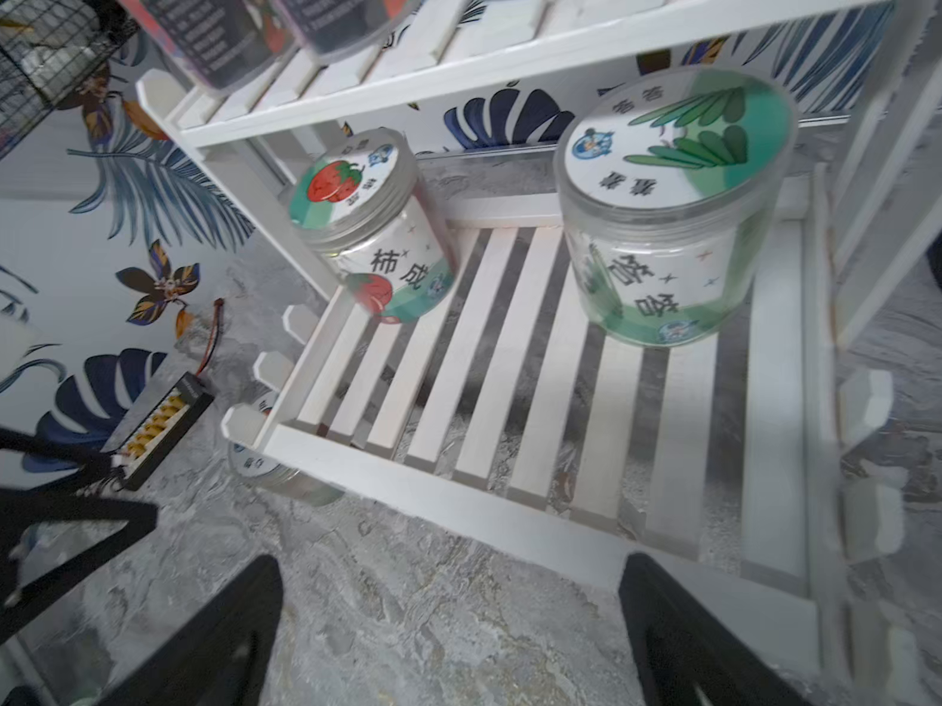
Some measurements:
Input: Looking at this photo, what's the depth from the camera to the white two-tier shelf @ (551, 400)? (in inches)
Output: 8.4 in
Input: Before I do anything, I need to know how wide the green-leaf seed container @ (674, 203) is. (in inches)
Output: 3.3 in
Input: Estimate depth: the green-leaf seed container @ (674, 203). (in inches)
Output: 5.5 in
